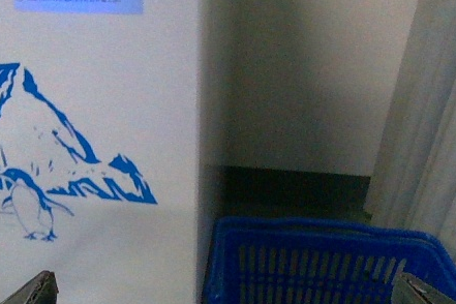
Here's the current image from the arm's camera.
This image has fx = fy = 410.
How far sideways must you move the gripper to be aligned with the fridge at column 12, row 66? A rough figure will do.
Left 142 mm.
How far ahead, along the approach direction, is the fridge at column 12, row 66 from the gripper fingers? A rough figure will do.
244 mm.
